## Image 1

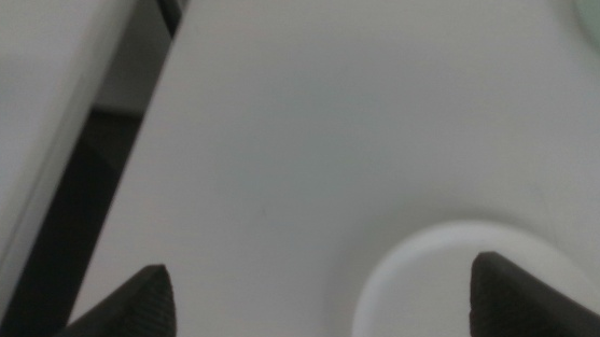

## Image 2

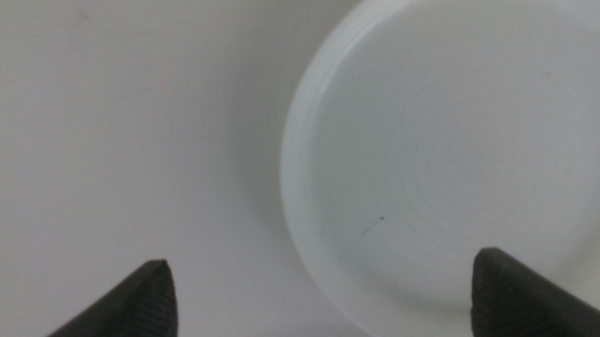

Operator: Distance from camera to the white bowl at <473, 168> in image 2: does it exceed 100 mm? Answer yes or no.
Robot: Yes
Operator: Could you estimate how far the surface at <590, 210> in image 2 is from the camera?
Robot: ~216 mm
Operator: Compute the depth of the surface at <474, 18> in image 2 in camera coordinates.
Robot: ~211 mm
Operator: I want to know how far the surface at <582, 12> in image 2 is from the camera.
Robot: ~205 mm
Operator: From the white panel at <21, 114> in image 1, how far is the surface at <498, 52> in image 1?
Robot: ~433 mm
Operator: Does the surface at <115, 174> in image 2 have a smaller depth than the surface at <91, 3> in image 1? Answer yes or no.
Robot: Yes
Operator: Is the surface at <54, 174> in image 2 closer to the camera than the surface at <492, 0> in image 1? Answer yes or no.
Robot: Yes
